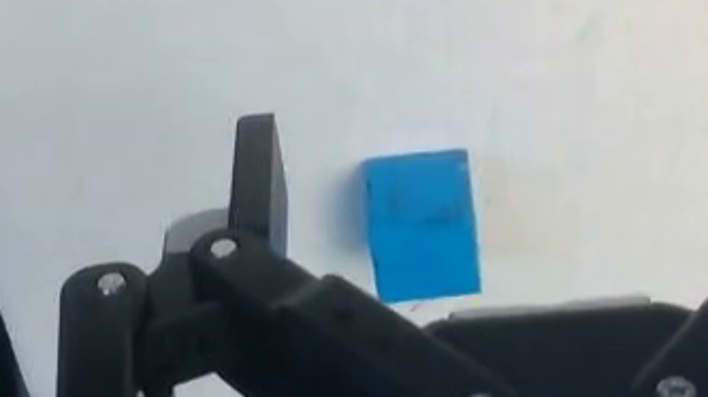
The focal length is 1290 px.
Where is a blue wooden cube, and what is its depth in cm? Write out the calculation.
Position in the image: (423, 223)
Endpoints: (413, 155), (428, 299)
Apparent size = sqrt((428 - 413)^2 + (299 - 155)^2) = 145 px
Physical size: about 6.8 cm
Distance = focal length * physical size / apparent size = 1290 * 6.8 / 145 = 60.5 cm
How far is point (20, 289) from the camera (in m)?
0.68
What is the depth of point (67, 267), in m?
0.67
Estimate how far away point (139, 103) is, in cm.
59.8
